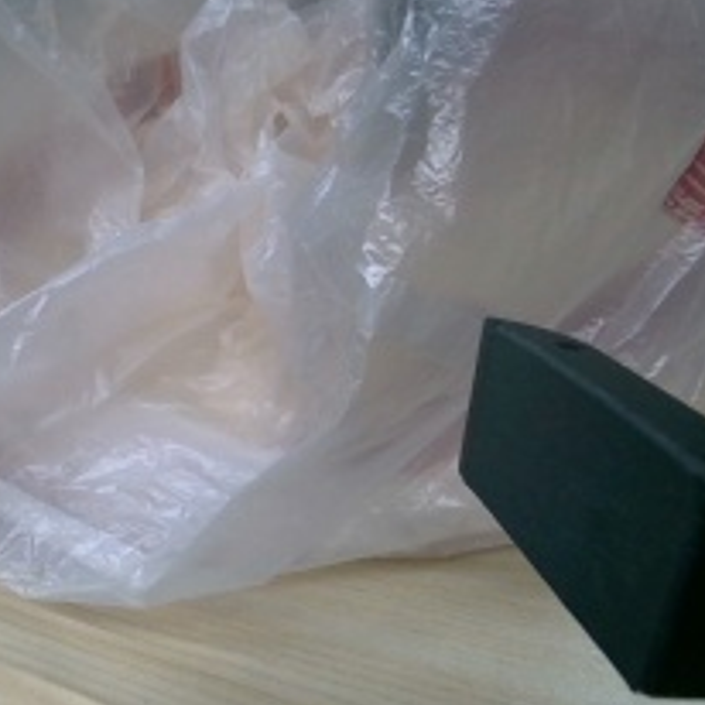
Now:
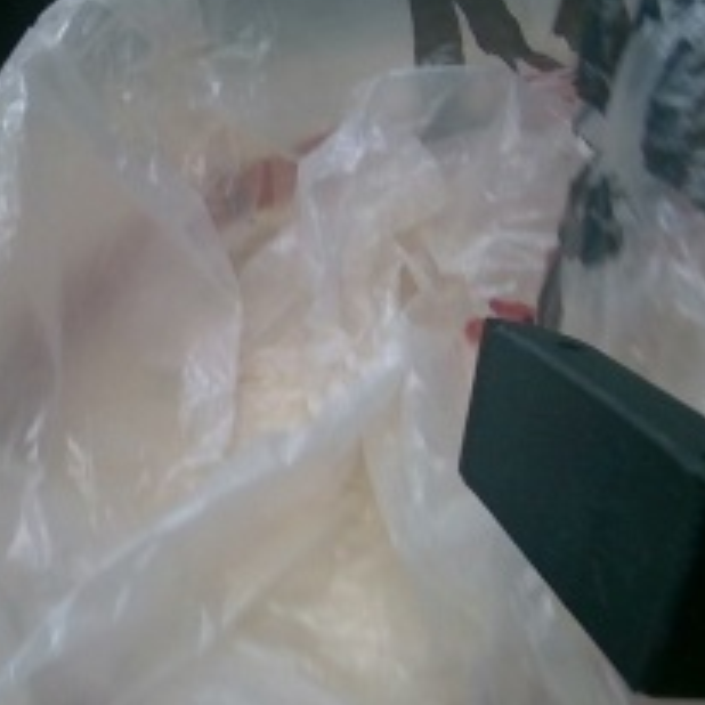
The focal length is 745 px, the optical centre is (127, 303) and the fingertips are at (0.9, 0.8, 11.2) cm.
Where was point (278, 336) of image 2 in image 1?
[177, 196]
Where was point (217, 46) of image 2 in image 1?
out of view
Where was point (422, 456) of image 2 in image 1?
[277, 229]
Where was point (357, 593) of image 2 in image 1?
[238, 365]
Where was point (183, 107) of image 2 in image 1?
out of view
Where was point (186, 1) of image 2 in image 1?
out of view
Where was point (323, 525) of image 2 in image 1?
[208, 315]
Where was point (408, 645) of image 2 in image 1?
[276, 389]
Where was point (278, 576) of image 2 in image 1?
[167, 347]
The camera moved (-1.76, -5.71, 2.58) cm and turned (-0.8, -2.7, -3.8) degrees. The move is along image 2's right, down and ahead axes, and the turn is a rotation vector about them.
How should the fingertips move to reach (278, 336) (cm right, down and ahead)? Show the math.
Same point in image 1: (177, 196)
Lens distortion: small
Corrected for the turn = (177, 196) rotated by (0.8, 2.7, 3.8) degrees = (220, 190)
Parallax in y = 190 - 336 = -146 px
Pixels from centre = 190 - 303 = -113 px
Depth = (focal length * move down - pixels from centre * move ahead) / parallax = (745 * (-5.71) - (-113) * 2.58) / (-146) = (-4253.95 - (-291.54)) / (-146) = -3962.41 / (-146) = 27.1 cm
Right of the camera = (x - centre x) * depth / focal length = (278 - 127) * 27.1 / 745 = 5.5 cm
Down from the camera = (y - centre y) * depth / focal length = (336 - 303) * 27.1 / 745 = 1.2 cm
From the fingertips = (right, down, depth) - fingertips = (5.5, 1.2, 27.1) - (0.9, 0.8, 11.2) = (4.6, 0.4, 15.9) cm
Is that point where the fingertips would close? no
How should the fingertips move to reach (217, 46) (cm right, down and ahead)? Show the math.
Same point in image 1: out of view, so can't triangulate
Estimated depth ≈ 26.9 cm
Right of the camera = (x - centre x) * depth / focal length = (217 - 127) * 26.9 / 745 = 3.2 cm
Down from the camera = (y - centre y) * depth / focal length = (46 - 303) * 26.9 / 745 = -9.3 cm
From the fingertips = (right, down, depth) - fingertips = (3.2, -9.3, 26.9) - (0.9, 0.8, 11.2) = (2.3, -10.1, 15.7) cm
Is that point where the fingertips would close? no
